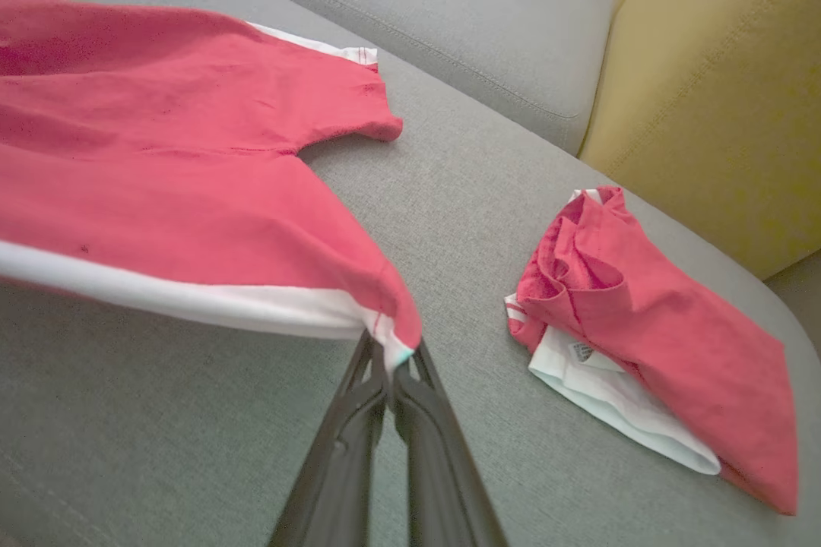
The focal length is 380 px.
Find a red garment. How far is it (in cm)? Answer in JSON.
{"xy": [711, 377], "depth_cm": 22.0}
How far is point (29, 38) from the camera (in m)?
0.226
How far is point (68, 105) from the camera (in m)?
0.221
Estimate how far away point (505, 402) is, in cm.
21.6
